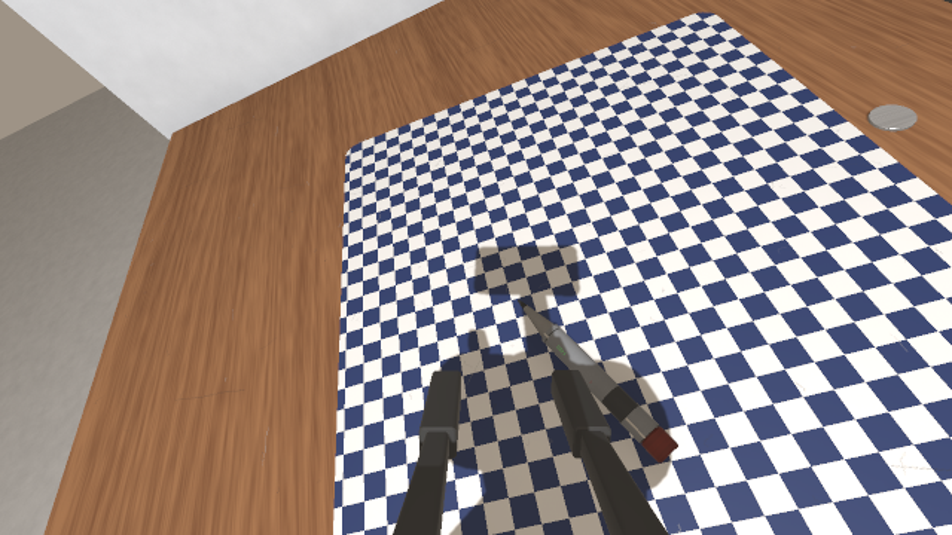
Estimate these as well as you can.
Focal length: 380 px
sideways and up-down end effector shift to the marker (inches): right: 2.2 / down: 1.3
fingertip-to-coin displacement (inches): right: 9.8 / up: 4.3 / forward: 5.1
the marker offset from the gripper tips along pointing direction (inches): 2.0
